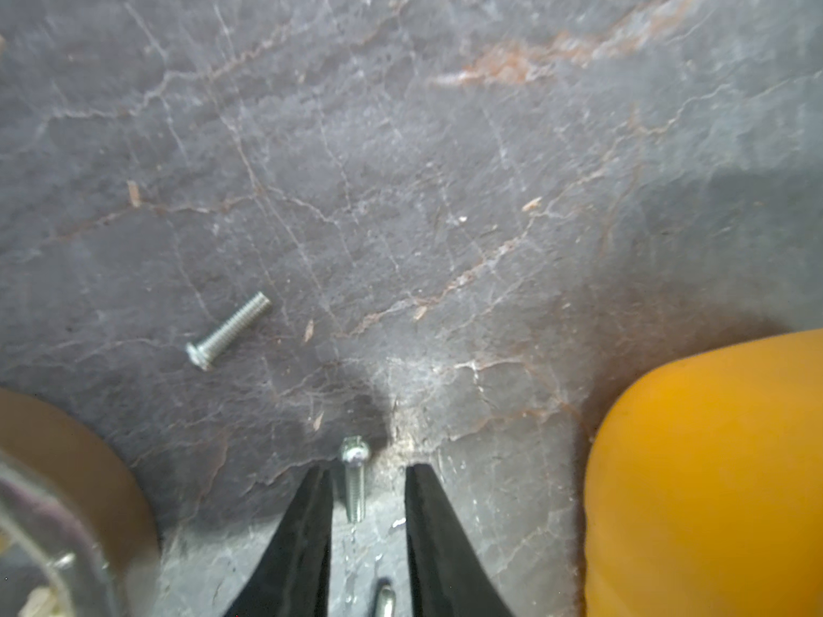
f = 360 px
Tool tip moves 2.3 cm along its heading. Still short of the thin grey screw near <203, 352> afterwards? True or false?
false

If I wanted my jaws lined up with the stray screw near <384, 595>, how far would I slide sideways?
right: 0.7 cm

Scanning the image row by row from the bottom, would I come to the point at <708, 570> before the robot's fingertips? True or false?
true

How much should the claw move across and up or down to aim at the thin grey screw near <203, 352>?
left: 4.0 cm; up: 3.4 cm

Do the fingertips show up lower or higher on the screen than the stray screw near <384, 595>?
higher

